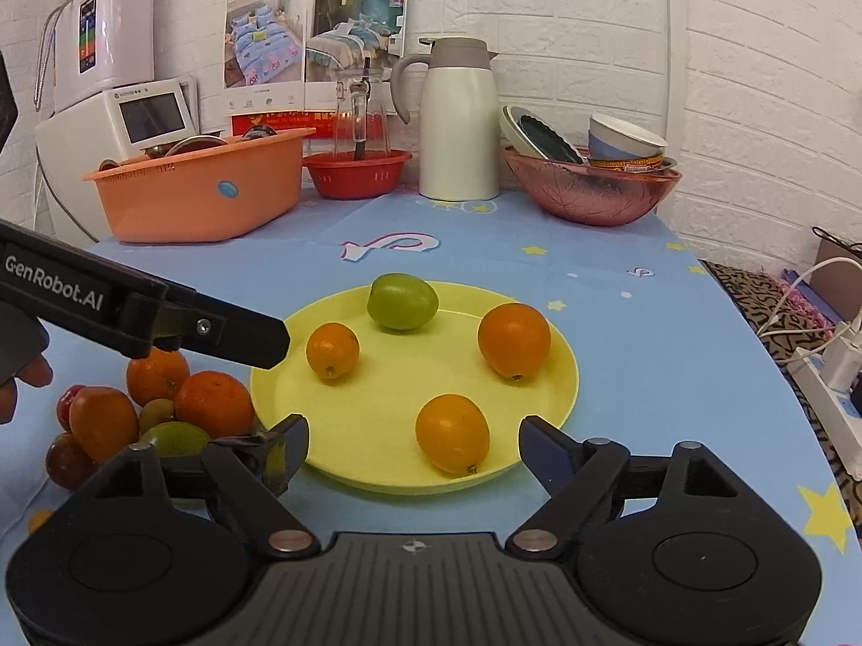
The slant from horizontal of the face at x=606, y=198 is 66°.
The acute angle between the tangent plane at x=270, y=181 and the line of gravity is 9°.
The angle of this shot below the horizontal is 31°.
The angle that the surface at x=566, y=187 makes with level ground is 58°.
